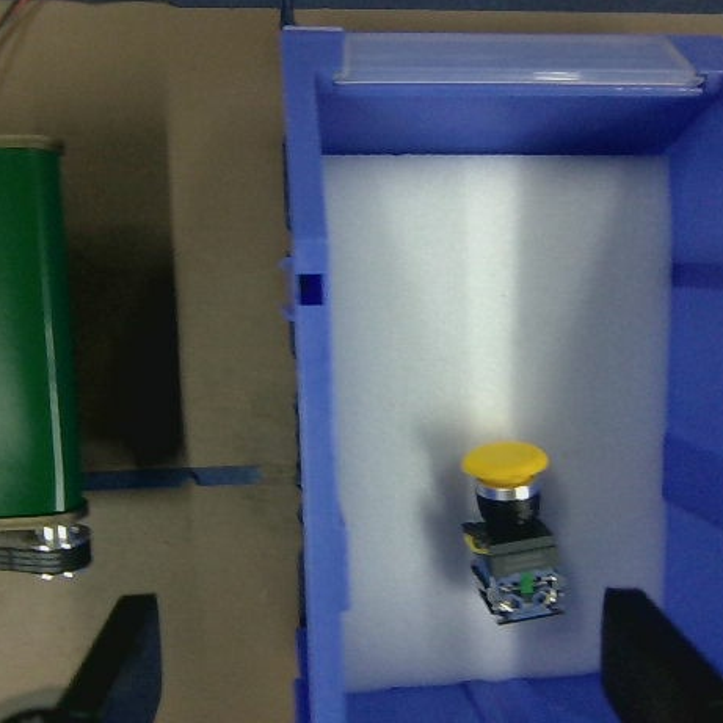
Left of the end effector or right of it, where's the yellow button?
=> The answer is right.
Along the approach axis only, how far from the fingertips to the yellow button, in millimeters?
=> 172 mm.
